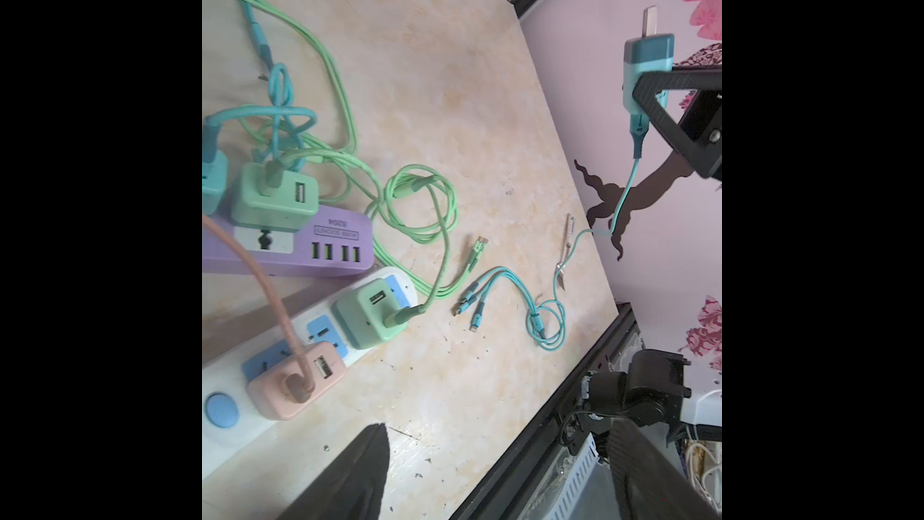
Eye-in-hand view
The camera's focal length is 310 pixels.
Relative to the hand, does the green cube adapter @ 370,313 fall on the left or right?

left

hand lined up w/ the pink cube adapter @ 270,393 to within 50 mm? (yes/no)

no

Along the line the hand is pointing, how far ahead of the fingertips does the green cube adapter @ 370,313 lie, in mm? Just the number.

116

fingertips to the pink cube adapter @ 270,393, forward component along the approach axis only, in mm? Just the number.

58

